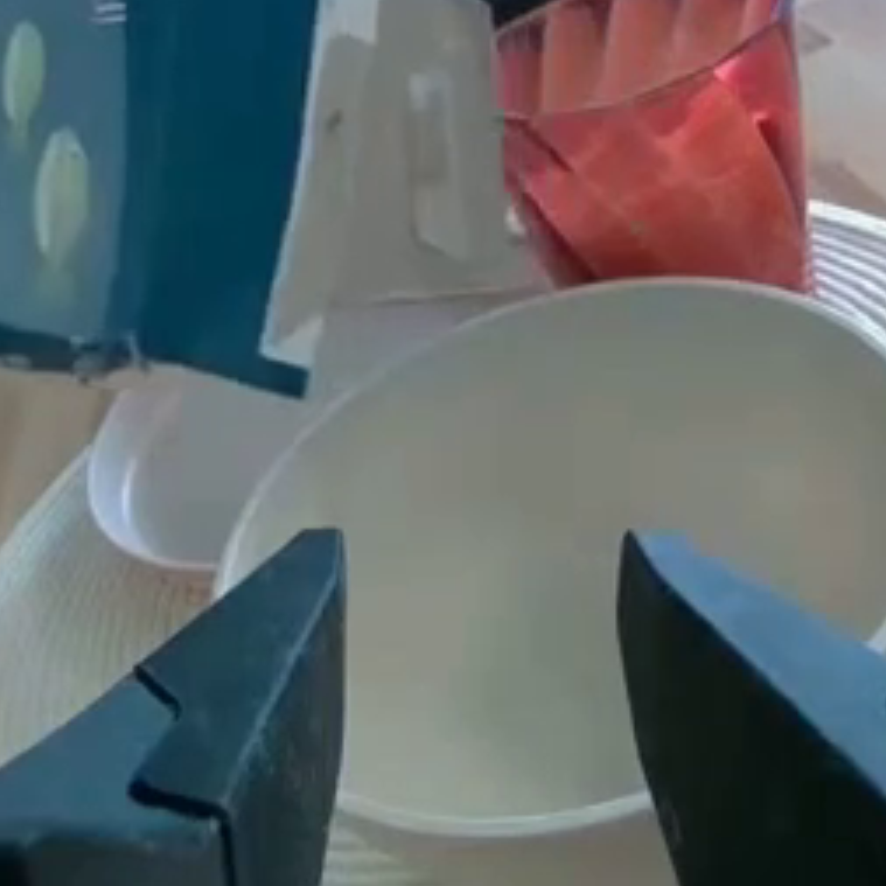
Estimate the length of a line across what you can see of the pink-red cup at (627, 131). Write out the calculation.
Actual span ≈ 7.4 cm
Edges: (506, 140), (799, 119)
Apparent span = sqrt((799 - 506)^2 + (140 - 119)^2) = 294 px
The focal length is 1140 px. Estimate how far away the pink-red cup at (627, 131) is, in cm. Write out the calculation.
Distance from the camera = focal length * actual span / apparent span = 1140 * 7.4 / 294 = 28.7 cm
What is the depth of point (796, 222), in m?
0.309
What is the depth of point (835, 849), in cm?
6.5
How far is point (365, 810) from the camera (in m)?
0.190
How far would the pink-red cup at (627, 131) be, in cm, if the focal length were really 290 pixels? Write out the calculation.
Distance from the camera = focal length * actual span / apparent span = 290 * 7.4 / 294 = 7.3 cm
